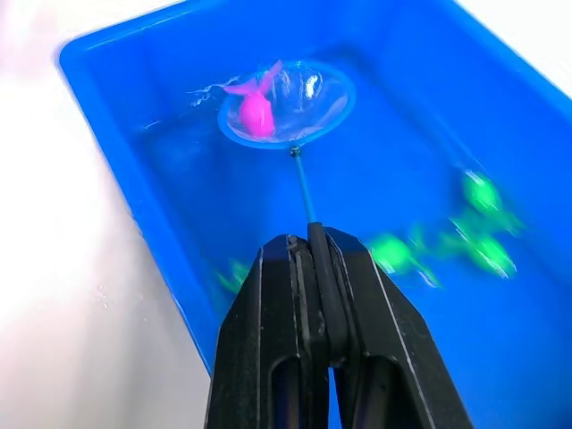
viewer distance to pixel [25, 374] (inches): 6.7
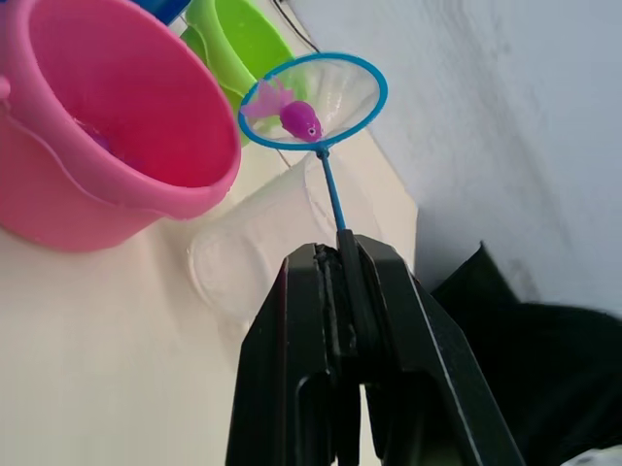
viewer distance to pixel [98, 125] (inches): 8.8
